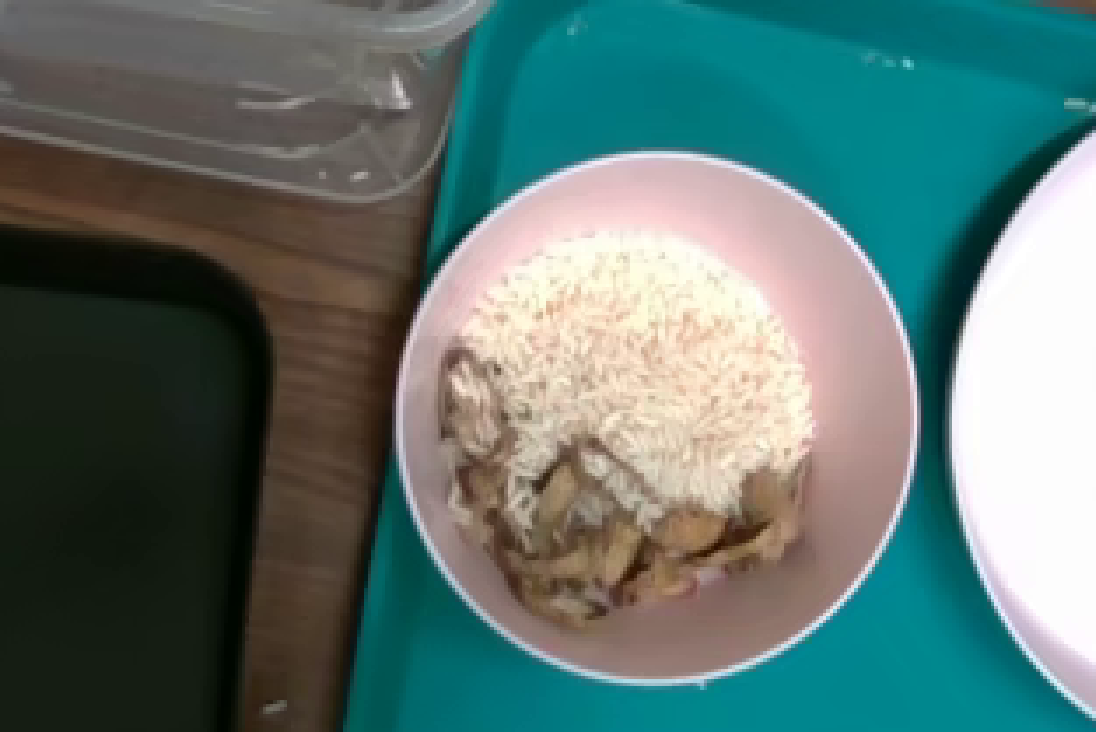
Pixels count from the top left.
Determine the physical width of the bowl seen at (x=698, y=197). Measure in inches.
roughly 4.7 inches
